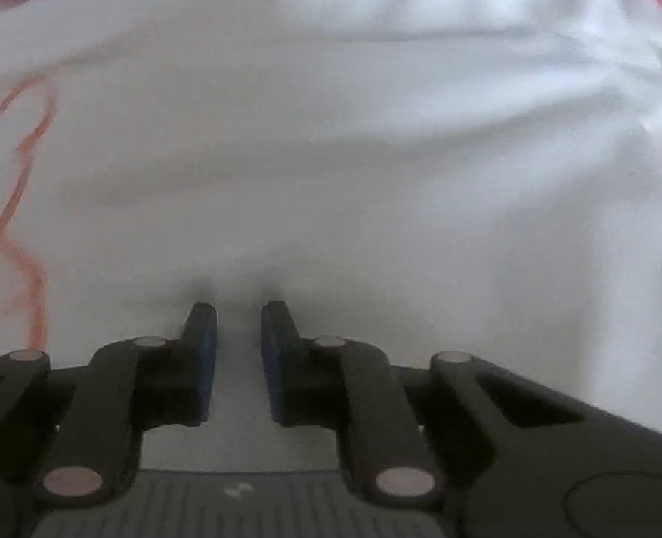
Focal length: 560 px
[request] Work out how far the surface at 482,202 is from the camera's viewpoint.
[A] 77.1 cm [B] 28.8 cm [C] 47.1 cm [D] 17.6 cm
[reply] D
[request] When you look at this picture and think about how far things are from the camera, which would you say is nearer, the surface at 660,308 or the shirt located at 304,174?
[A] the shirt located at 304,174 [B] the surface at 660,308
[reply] B
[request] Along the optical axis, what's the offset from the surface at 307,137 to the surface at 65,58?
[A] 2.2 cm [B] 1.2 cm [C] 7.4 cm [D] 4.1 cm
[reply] D
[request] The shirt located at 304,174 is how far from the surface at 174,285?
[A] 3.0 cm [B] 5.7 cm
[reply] B
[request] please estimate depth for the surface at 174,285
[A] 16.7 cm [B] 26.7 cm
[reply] A
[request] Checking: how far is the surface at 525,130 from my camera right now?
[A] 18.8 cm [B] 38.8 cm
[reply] A
